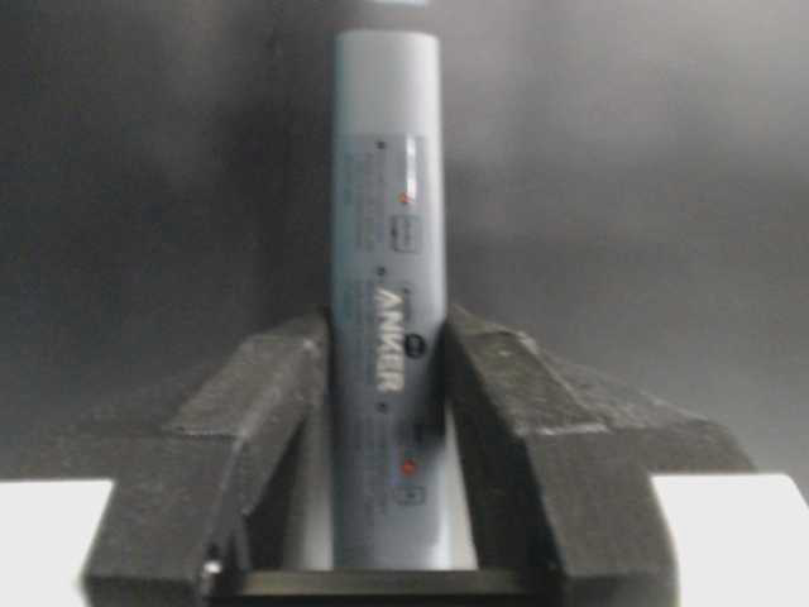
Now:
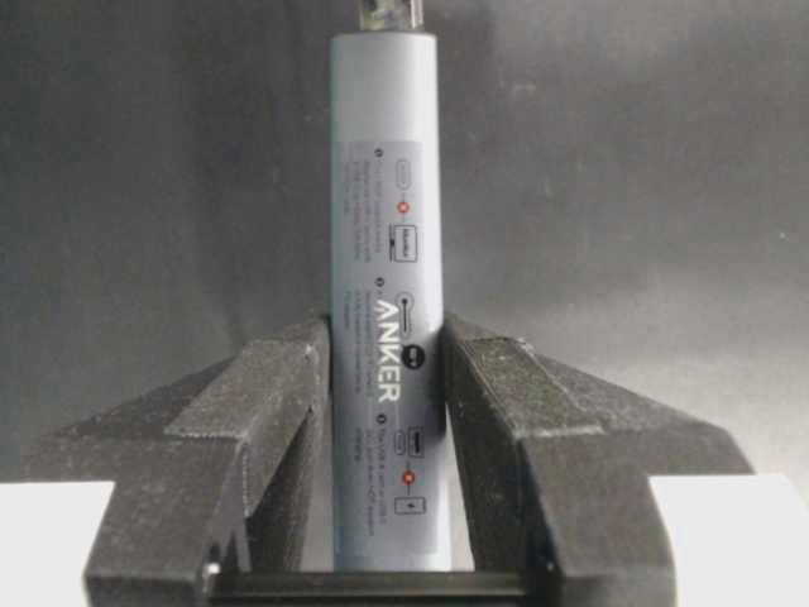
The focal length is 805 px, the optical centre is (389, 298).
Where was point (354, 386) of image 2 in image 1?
moved
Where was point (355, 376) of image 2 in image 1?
moved
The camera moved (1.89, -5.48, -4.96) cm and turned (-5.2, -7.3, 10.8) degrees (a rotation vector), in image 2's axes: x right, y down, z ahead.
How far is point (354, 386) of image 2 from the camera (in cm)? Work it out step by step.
Match in image 1: it moved, so can't triangulate
Estimated depth ≈ 15.1 cm
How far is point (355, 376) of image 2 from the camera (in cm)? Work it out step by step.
Match in image 1: it moved, so can't triangulate
Estimated depth ≈ 15.1 cm
